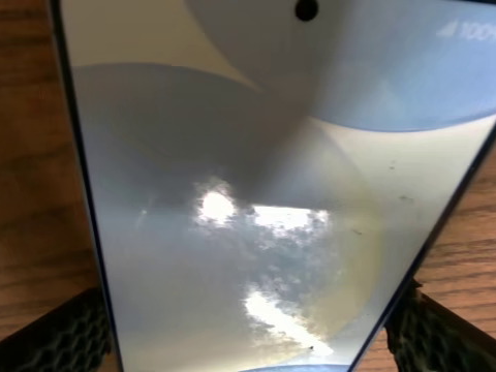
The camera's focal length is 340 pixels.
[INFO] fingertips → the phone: 6 cm
